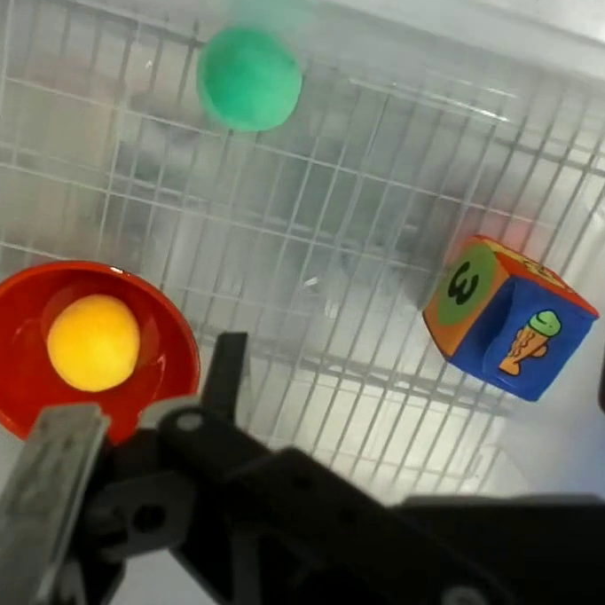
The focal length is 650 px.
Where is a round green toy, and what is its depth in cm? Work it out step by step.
Pixel: (249, 78)
Edge pixels: (197, 69), (301, 89)
Size in pixels = sqrt((301 - 197)^2 + (89 - 69)^2) = 106 px
Actual size ≈ 6.2 cm
Depth = focal length * actual size / size in pixels = 650 * 6.2 / 106 = 38.0 cm
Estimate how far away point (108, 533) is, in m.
0.112
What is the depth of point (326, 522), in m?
0.083
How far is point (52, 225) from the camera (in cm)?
47.5
